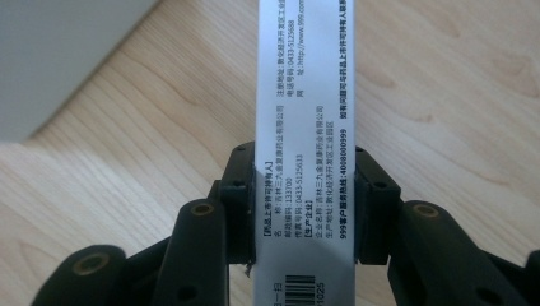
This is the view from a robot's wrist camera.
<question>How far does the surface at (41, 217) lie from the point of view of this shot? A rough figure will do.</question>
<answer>16 centimeters</answer>
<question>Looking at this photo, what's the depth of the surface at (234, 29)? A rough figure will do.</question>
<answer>18 centimeters</answer>
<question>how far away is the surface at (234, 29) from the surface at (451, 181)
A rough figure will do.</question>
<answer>17 centimeters</answer>
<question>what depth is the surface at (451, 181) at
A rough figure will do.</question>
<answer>18 centimeters</answer>
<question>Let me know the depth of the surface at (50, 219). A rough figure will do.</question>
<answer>16 centimeters</answer>
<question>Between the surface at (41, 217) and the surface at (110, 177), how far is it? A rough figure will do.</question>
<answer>4 centimeters</answer>
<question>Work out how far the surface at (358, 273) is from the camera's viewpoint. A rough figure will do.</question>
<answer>17 centimeters</answer>
